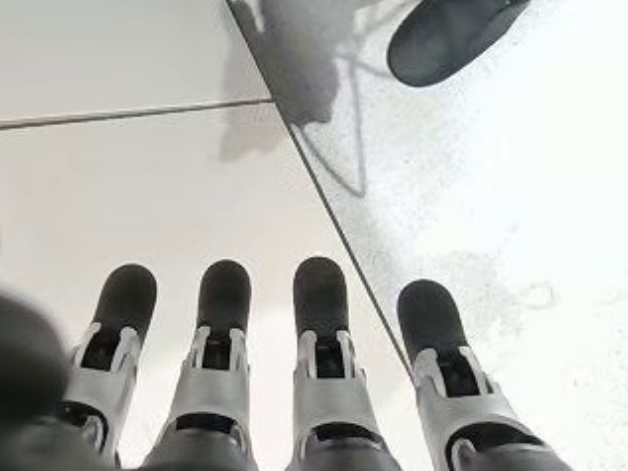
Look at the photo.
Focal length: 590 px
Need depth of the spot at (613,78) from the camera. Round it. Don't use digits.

Twenty-two inches.

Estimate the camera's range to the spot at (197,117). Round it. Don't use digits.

Fifteen inches.

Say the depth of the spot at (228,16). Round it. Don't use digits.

Twenty inches.

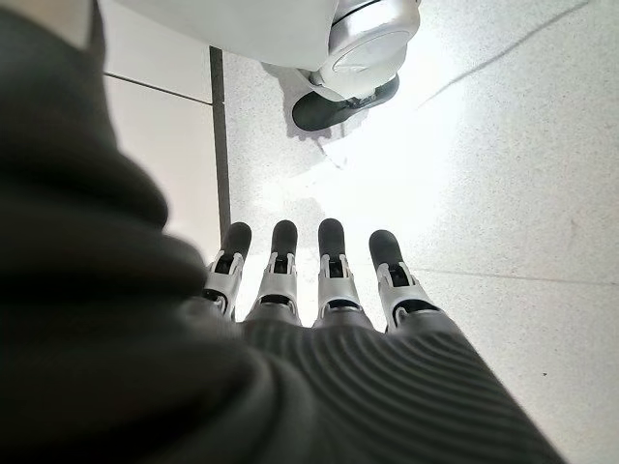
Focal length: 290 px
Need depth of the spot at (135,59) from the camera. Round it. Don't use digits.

Thirteen inches.

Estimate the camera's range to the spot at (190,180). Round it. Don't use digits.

Seventeen inches.

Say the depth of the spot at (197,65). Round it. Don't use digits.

Seventeen inches.

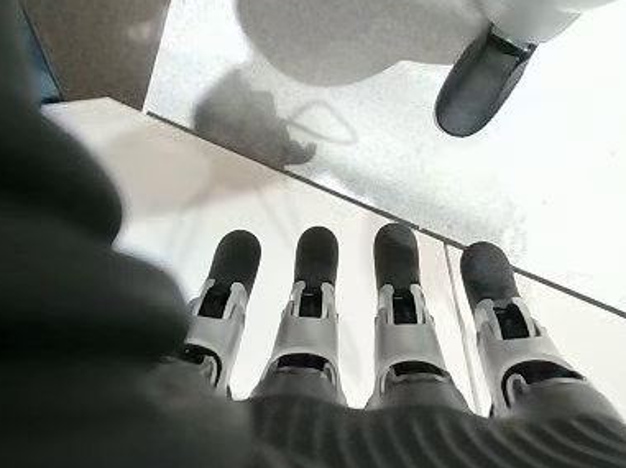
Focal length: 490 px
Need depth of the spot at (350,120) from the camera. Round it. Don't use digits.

Twenty-four inches.

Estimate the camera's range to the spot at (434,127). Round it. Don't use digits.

Twenty-three inches.

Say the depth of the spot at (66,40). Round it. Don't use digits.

Twenty-four inches.

